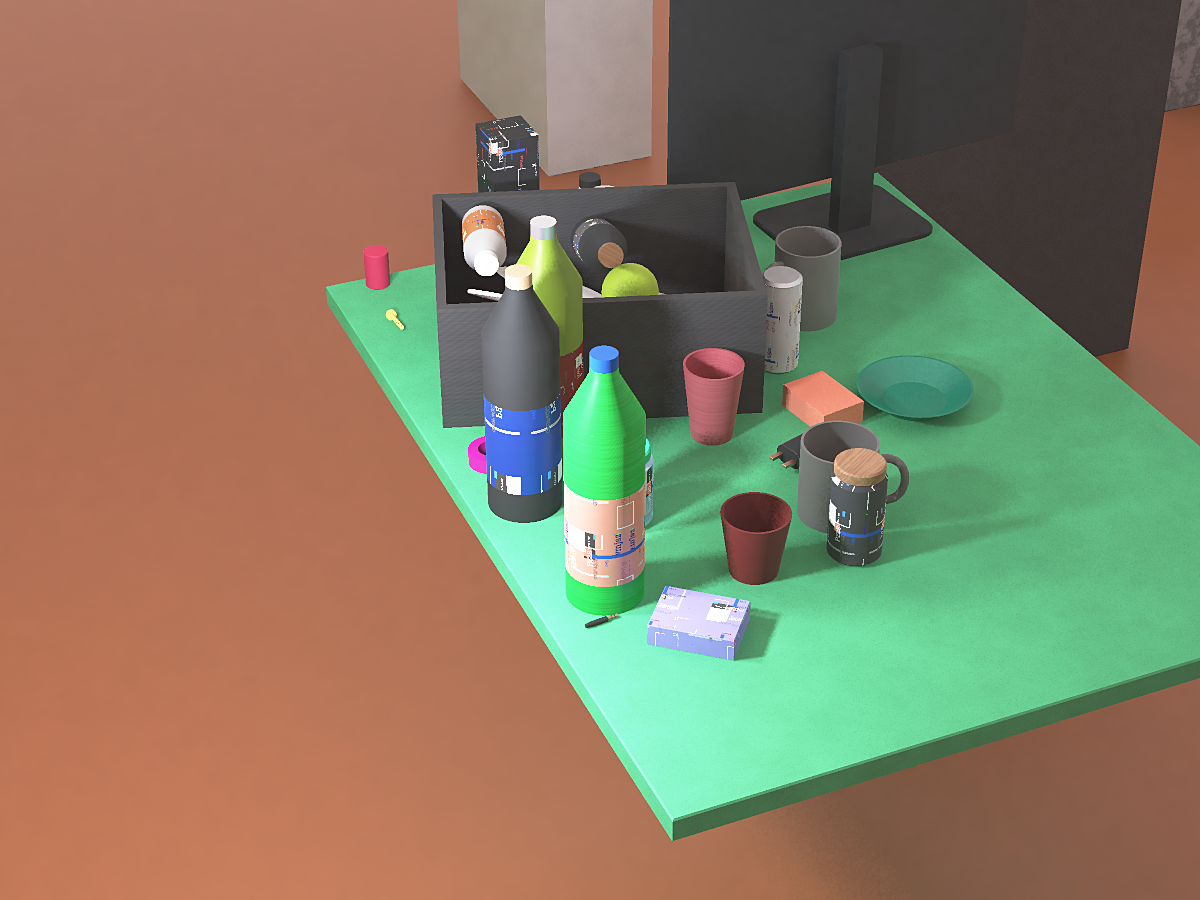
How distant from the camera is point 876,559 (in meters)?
2.458

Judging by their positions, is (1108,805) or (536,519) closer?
(536,519)

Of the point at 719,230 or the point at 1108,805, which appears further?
the point at 1108,805

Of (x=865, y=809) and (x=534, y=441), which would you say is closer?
(x=534, y=441)

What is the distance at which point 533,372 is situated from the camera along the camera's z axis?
2.418m

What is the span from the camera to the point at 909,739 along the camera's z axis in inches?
87.25

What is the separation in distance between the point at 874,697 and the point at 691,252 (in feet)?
2.781

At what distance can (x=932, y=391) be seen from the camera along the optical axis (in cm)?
275.5

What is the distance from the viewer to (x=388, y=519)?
3762 millimetres

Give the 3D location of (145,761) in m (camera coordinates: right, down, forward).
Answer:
(-0.680, 0.466, 3.253)

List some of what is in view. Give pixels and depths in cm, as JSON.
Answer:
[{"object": "cup", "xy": [755, 535], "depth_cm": 237.8}, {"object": "bottle", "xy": [522, 403], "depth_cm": 243.8}]

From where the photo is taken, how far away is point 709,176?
2.964 metres

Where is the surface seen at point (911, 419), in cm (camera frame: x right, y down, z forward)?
(38.7, -3.8, 269.7)

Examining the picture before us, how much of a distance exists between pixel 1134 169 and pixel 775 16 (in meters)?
1.328

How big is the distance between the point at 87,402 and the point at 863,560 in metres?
2.071

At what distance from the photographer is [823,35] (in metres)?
2.934

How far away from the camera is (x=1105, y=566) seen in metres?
2.456

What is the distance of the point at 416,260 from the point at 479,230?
179.3 centimetres
